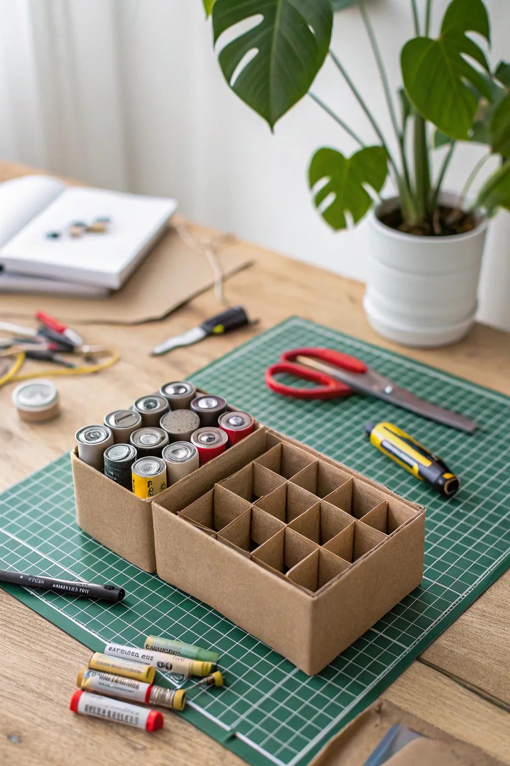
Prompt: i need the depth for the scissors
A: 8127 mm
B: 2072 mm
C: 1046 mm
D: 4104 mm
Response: C

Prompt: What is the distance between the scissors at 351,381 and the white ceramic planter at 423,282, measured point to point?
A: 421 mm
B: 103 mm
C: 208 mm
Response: B

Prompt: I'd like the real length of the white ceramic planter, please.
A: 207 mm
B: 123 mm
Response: B

